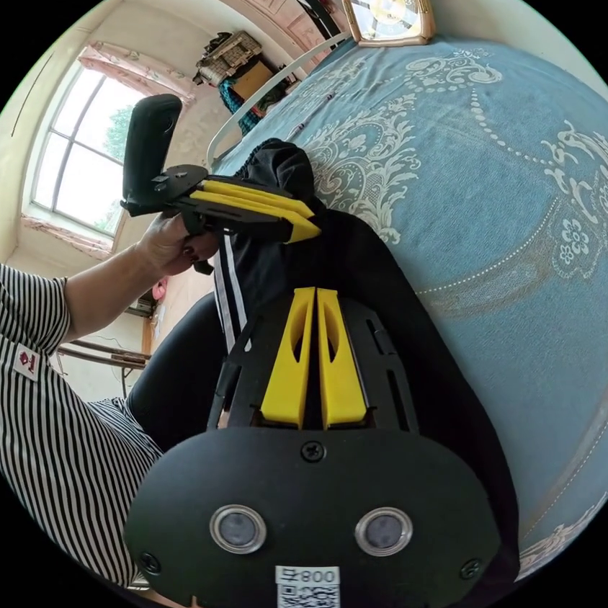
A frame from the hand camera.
please estimate depth for the spot at pixel x=198, y=382
Give it in cm. 44.5
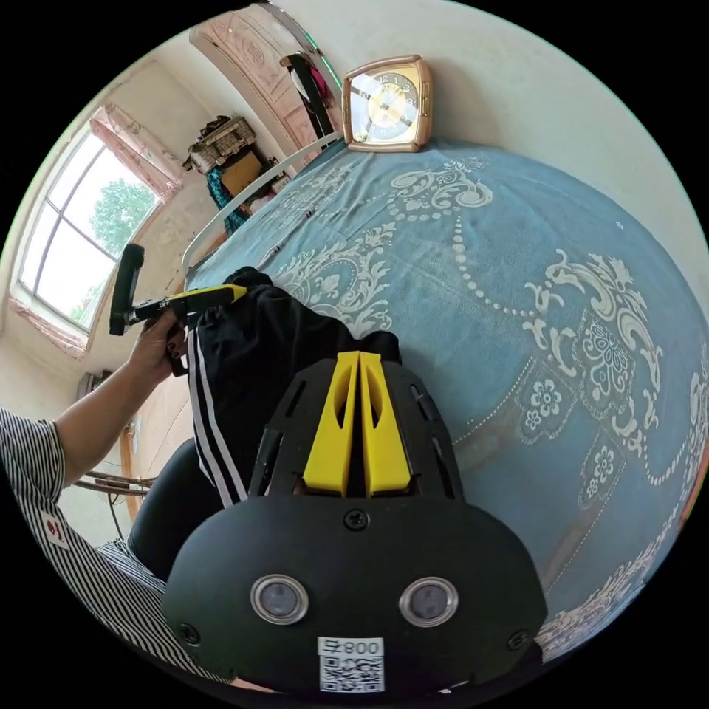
please estimate depth for the spot at pixel x=423, y=265
Give it in cm. 36.1
